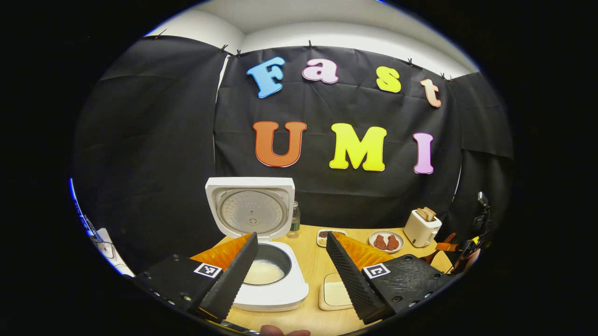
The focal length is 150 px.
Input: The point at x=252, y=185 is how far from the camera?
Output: 0.330 metres
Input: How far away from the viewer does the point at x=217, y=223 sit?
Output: 0.359 metres
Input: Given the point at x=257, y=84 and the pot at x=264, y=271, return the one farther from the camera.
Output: the point at x=257, y=84
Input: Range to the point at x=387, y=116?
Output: 0.703 metres
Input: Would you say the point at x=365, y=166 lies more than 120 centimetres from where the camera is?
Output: nope
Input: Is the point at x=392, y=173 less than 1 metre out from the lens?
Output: yep
